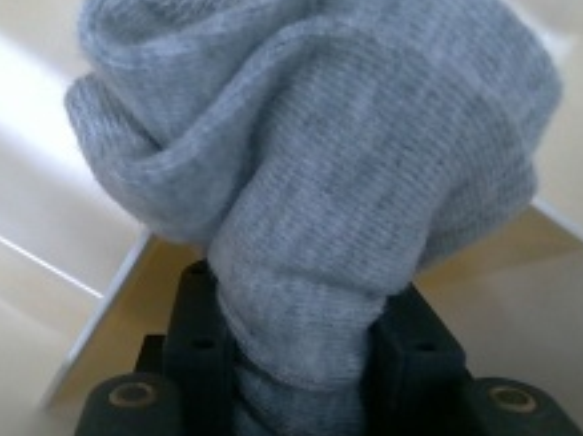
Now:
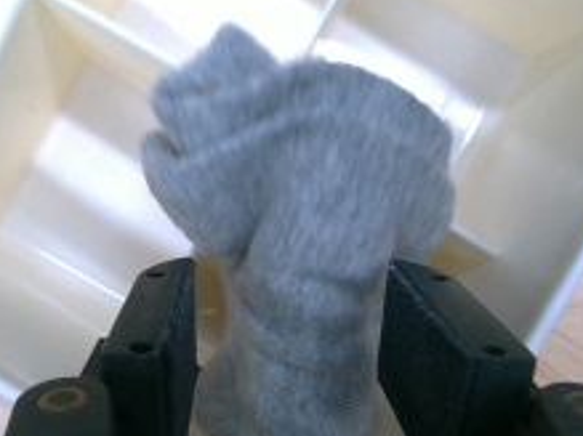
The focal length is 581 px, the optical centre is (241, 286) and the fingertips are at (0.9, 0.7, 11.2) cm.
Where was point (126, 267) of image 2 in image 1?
[78, 238]
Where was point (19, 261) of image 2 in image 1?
out of view
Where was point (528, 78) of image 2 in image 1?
out of view
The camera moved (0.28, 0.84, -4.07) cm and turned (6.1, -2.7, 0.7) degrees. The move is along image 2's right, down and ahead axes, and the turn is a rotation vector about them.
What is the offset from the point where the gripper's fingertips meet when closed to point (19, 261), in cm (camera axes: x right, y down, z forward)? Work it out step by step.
Same point in image 1: out of view, so can't triangulate
Depth by eye ≈ 16.6 cm
Right of the camera = (x − centre x) × depth / focal length = (19 − 241) × 16.6 / 581 = -6.3 cm
Down from the camera = (y − centre y) × depth / focal length = (261 − 286) × 16.6 / 581 = -0.7 cm
Offset = (right, down, depth) − fingertips = (-6.3, -0.7, 16.6) − (0.9, 0.7, 11.2) = (-7.2, -1.4, 5.4) cm
Would the fingertips close on that exact spot? no
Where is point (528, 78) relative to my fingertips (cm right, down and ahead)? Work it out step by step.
Same point in image 1: out of view, so can't triangulate
Depth by eye ≈ 16.2 cm
Right of the camera = (x − centre x) × depth / focal length = (528 − 241) × 16.2 / 581 = 8.0 cm
Down from the camera = (y − centre y) × depth / focal length = (78 − 286) × 16.2 / 581 = -5.8 cm
Offset = (right, down, depth) − fingertips = (8.0, -5.8, 16.2) − (0.9, 0.7, 11.2) = (7.1, -6.5, 5.0) cm
Would the fingertips close on that exact spot? no
